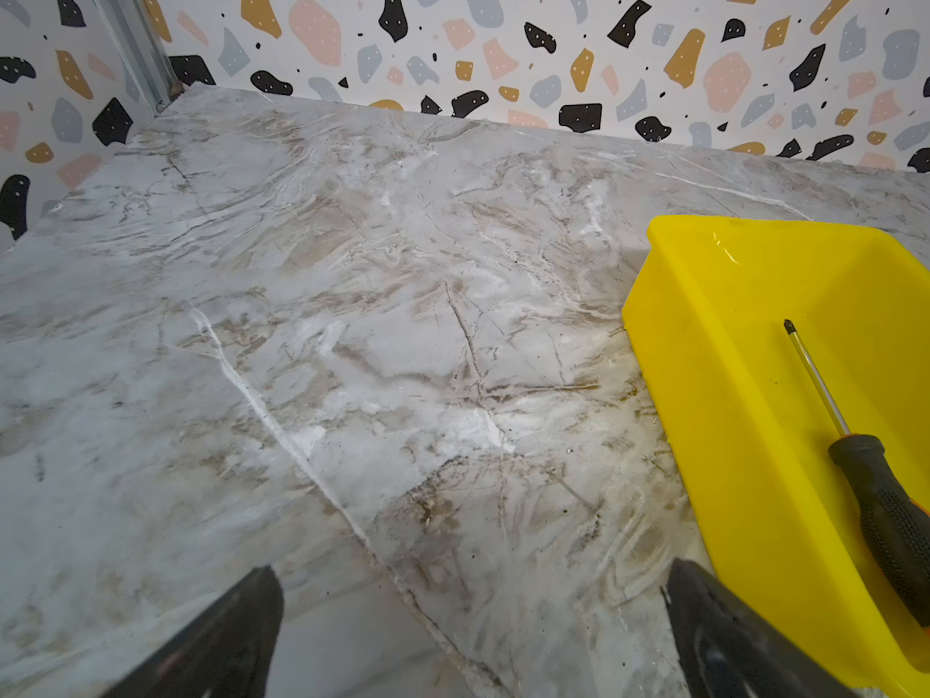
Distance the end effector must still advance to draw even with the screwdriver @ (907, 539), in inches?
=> Close to 2.9in.
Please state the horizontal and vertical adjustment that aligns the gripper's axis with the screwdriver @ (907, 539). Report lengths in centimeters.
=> The gripper should go 21.6cm right and 7.2cm down.
